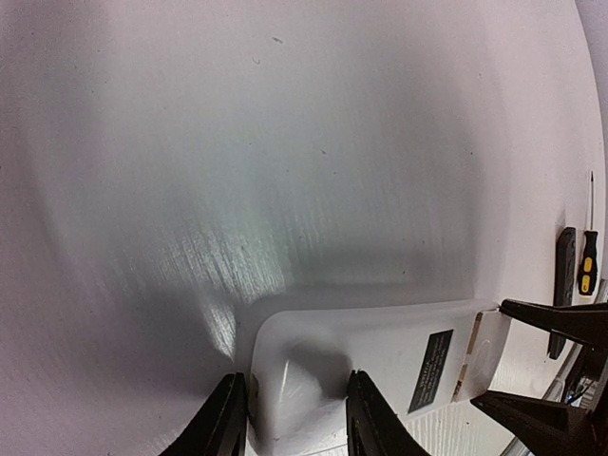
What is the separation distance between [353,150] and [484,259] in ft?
0.353

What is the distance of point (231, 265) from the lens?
0.302 ft

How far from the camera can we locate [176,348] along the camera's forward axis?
0.086 m

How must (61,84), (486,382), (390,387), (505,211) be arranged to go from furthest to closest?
(505,211) > (486,382) > (390,387) > (61,84)

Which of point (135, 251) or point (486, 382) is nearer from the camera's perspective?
point (135, 251)

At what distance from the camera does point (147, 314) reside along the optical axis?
8.1cm

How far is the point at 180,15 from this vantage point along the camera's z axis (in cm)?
7.7

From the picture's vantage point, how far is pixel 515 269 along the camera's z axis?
0.597 feet

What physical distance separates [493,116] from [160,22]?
170mm

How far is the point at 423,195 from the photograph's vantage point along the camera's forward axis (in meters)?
0.127

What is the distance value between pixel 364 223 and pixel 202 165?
0.059 m

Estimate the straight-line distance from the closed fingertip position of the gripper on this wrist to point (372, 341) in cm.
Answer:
2.9

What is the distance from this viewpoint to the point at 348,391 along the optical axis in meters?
0.090

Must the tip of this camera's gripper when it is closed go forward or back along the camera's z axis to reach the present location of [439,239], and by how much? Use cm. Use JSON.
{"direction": "forward", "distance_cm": 4.2}

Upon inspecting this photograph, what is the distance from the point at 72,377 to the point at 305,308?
78 mm

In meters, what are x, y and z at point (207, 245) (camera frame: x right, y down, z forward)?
(-0.024, 0.006, 0.088)

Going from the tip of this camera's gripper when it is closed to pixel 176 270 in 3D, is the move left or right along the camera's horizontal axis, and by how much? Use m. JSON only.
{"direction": "left", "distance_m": 0.032}

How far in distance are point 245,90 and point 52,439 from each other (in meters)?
0.127

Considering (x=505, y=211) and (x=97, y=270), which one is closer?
(x=97, y=270)

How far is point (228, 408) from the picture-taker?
2.84 inches

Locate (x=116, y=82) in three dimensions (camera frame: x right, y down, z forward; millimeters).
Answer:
(-47, -37, 72)

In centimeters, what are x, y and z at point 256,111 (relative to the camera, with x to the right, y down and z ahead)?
(-1.1, -3.2, 9.1)

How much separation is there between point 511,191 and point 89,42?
21.8 centimetres

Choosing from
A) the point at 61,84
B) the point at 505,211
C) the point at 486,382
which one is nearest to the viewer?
the point at 61,84

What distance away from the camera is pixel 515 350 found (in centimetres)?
20.5

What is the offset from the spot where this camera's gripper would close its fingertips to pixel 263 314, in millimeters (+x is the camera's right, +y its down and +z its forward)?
(-9, -24, 5)
